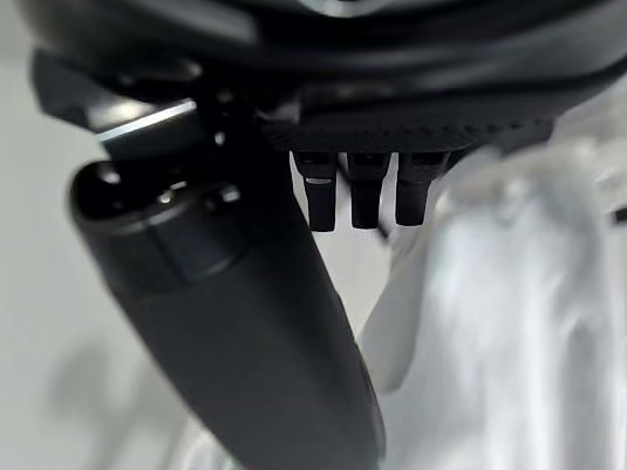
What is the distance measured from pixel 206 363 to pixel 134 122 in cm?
5.0

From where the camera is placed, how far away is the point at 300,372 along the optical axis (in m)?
0.083

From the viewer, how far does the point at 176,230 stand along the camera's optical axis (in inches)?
2.46

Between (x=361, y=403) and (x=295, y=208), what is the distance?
0.061 metres

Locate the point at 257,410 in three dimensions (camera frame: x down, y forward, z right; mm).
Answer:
(43, 87, -13)

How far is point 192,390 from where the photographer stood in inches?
3.19

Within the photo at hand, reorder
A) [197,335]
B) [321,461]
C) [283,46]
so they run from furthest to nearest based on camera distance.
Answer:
1. [321,461]
2. [197,335]
3. [283,46]

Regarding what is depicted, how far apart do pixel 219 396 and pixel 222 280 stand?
32mm

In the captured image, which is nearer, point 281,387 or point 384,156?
point 281,387

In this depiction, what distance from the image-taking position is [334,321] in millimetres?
89

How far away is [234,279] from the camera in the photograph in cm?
6.8

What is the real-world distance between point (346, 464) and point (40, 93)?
0.113 metres

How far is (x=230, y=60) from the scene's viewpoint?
0.175ft

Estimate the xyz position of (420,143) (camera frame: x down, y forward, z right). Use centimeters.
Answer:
(-1.9, 7.2, 2.2)

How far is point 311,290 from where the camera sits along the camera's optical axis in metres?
0.081

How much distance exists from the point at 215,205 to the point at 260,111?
0.019 meters

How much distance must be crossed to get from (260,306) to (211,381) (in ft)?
0.075

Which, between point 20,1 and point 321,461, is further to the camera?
point 321,461

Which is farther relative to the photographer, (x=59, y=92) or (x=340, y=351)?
(x=340, y=351)

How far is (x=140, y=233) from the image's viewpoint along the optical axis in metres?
0.062

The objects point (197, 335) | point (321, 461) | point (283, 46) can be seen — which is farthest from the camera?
point (321, 461)

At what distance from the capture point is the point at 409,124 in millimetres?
65

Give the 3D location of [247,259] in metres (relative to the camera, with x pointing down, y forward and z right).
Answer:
(0.005, 0.068, -0.013)
